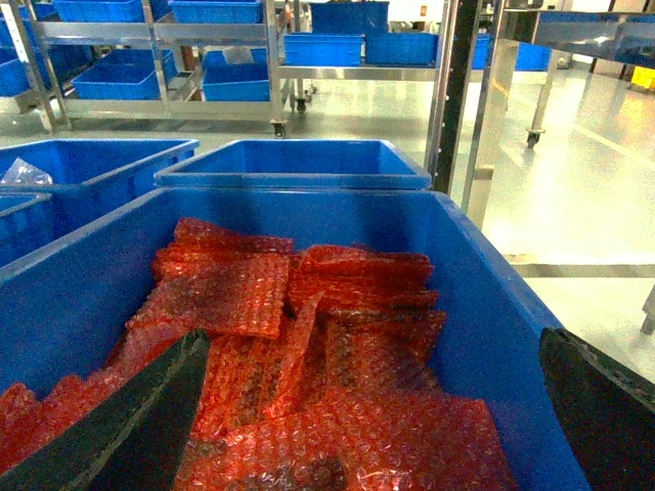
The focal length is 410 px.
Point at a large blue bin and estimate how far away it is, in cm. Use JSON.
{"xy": [355, 164], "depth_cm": 94.8}
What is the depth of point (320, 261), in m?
0.42
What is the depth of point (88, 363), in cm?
33.1
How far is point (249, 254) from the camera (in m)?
0.46
